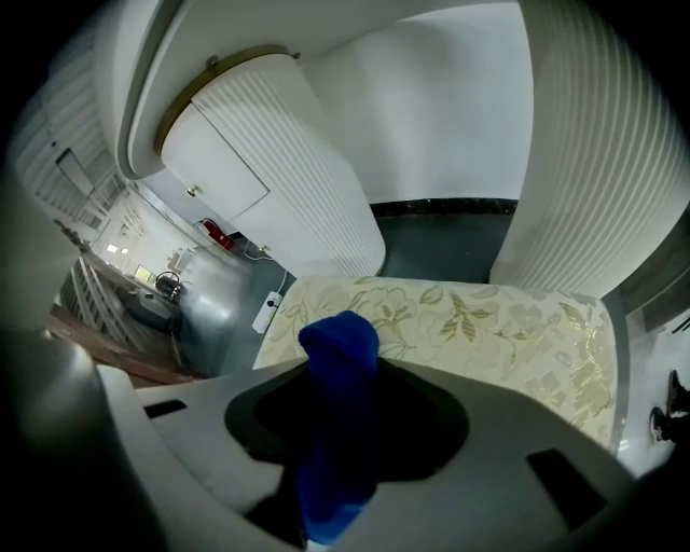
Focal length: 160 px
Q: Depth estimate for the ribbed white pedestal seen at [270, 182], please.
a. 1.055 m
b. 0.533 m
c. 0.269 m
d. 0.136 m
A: c.
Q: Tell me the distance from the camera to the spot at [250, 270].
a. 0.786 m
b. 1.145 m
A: b.
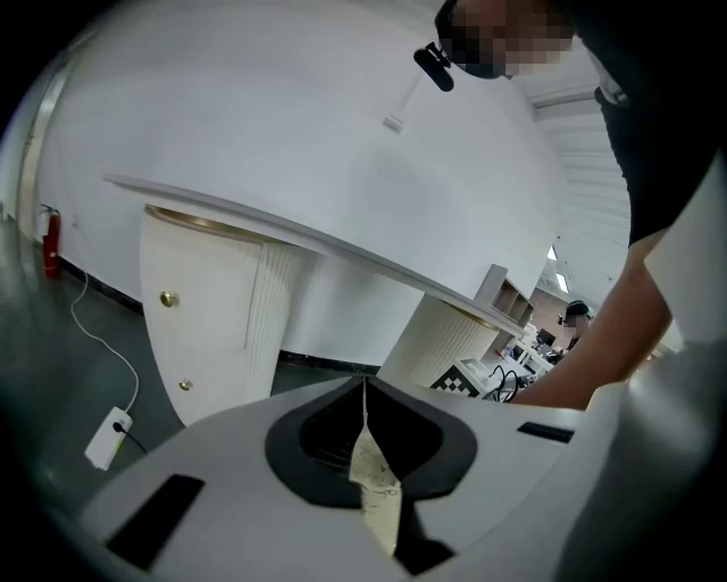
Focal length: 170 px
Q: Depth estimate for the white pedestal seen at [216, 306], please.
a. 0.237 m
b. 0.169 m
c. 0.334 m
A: a.
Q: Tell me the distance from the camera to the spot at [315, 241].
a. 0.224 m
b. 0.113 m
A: a.
